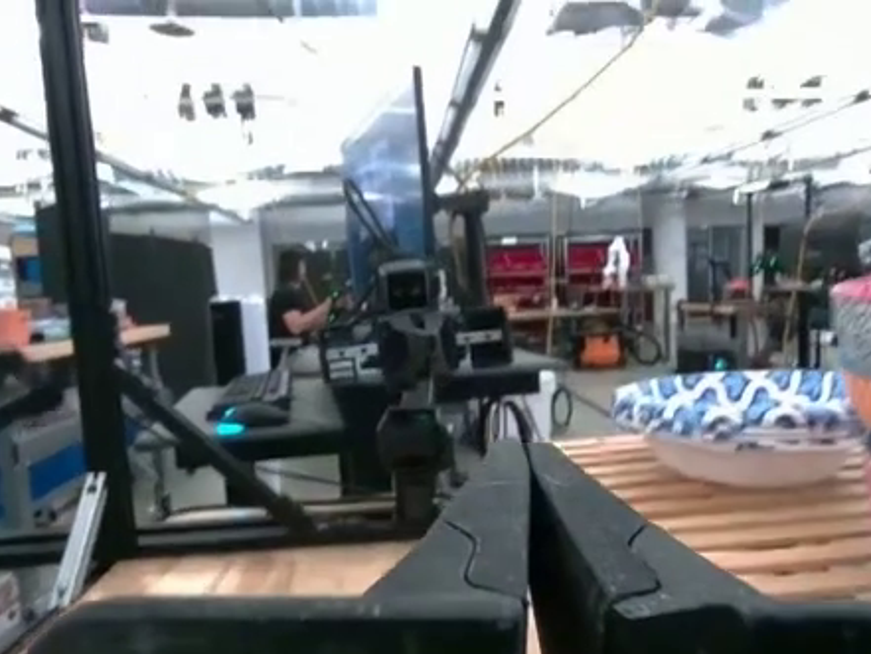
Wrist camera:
- Tell the distance of the fingers tips to the light blue patterned deep bowl @ (749, 427).
a. 12.2 inches b. 8.3 inches
- a.
